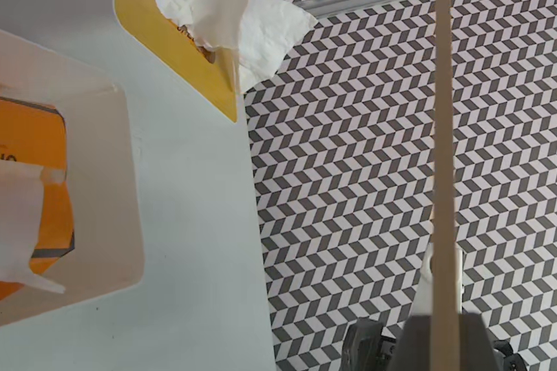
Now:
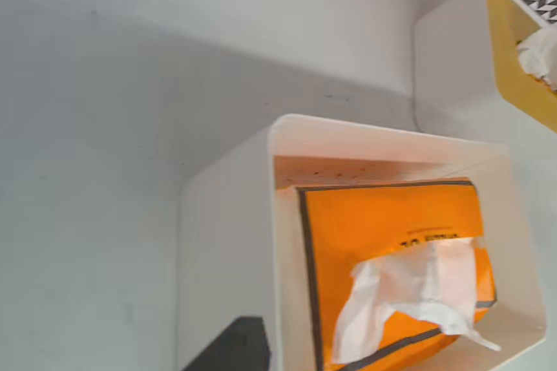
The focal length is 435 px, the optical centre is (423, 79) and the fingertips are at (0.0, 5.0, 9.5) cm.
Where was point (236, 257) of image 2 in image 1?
out of view
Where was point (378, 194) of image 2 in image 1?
out of view
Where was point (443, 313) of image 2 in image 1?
out of view
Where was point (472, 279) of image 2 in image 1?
[34, 217]
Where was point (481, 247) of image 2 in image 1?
[57, 182]
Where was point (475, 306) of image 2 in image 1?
[36, 250]
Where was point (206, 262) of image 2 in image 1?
out of view
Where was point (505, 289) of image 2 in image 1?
[89, 239]
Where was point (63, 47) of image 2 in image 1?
out of view
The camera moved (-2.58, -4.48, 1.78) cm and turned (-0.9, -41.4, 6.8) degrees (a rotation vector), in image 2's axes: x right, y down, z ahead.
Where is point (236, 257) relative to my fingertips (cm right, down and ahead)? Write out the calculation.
Match in image 1: out of view, so can't triangulate
Estimated depth ≈ 19.3 cm
Right of the camera ≈ -8.4 cm
Down from the camera ≈ 7.4 cm
From the fingertips = (right, down, depth) − fingertips = (-8.4, 7.4, 19.3) − (0.0, 5.0, 9.5) = (-8.4, 2.4, 9.8) cm
Between the fingers? no
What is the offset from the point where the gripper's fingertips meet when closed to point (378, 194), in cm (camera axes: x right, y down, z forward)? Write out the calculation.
Match in image 1: out of view, so can't triangulate
Estimated depth ≈ 26.7 cm
Right of the camera ≈ -2.8 cm
Down from the camera ≈ 6.6 cm
From the fingertips = (right, down, depth) − fingertips = (-2.8, 6.6, 26.7) − (0.0, 5.0, 9.5) = (-2.8, 1.6, 17.2) cm
Between the fingers? no
